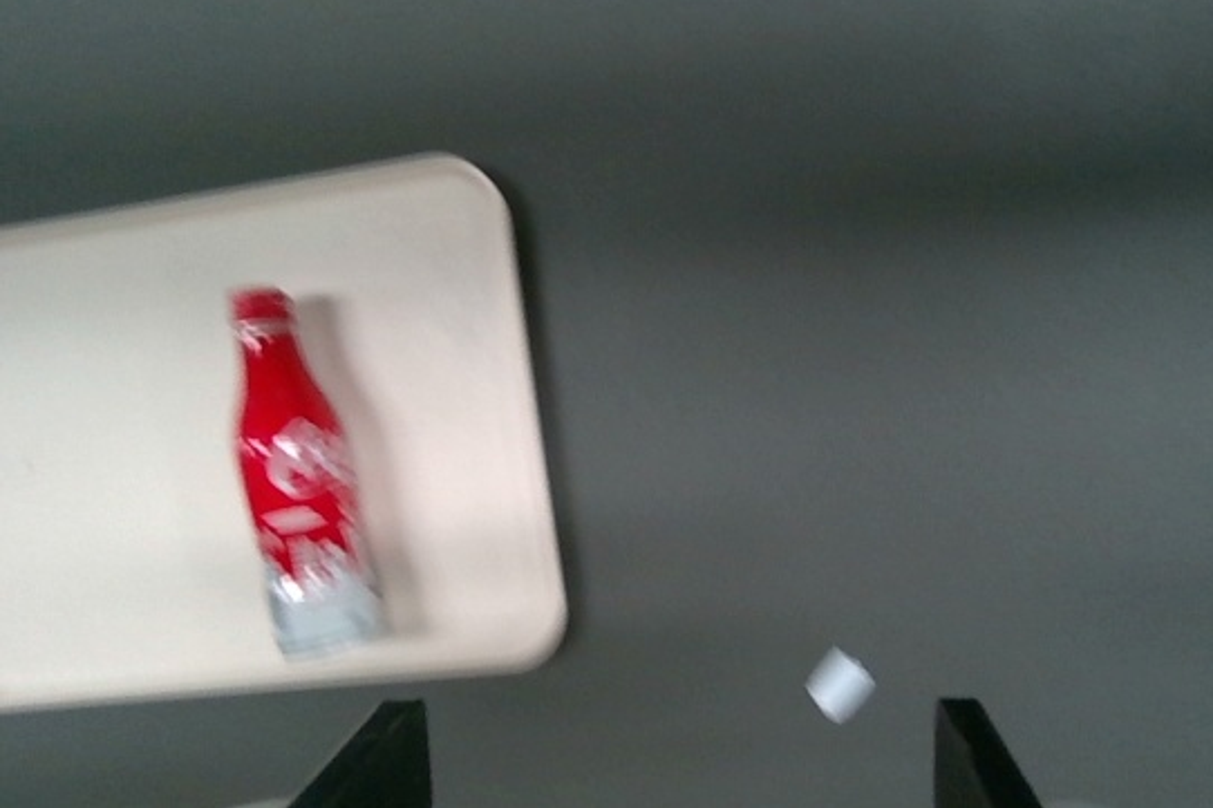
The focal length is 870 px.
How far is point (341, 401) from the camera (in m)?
0.467
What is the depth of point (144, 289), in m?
0.475
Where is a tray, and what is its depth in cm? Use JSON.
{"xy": [137, 330], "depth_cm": 47.7}
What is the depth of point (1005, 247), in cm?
42.4
